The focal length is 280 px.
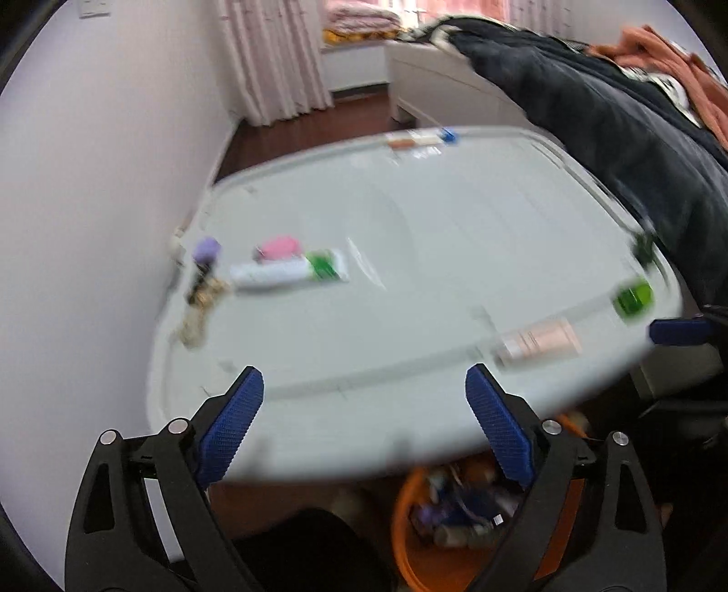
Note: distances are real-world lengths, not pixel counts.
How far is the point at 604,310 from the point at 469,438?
188 mm

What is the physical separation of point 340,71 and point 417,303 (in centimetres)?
201.8

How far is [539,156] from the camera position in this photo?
36.6cm

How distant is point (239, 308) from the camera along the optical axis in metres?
0.259

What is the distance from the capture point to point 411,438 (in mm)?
175

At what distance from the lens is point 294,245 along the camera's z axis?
0.956ft

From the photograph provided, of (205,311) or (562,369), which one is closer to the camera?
(562,369)

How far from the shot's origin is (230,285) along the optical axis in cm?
27.9

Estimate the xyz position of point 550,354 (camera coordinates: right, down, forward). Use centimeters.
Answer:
(15.1, 4.8, 19.0)

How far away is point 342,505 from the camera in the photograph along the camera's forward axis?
1.255ft

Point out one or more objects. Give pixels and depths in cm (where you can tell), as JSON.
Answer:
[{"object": "orange bin", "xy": [410, 551]}, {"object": "pale grey moulded plastic lid", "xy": [432, 255], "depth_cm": 26.8}, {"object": "purple cap", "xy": [207, 249], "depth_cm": 29.7}, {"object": "beaded chain", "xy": [197, 310]}, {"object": "flat peach tube", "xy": [539, 342], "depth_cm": 19.0}]

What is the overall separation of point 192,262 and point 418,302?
10.88 inches

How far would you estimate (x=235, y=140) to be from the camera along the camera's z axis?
1.382 meters

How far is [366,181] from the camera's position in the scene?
0.357m

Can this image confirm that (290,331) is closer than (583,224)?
Yes

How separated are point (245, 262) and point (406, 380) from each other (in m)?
0.216

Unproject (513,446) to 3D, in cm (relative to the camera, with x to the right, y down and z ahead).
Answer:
(4.5, 4.6, 6.8)

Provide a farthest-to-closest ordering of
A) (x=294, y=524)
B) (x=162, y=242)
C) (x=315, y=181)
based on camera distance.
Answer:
(x=162, y=242), (x=315, y=181), (x=294, y=524)
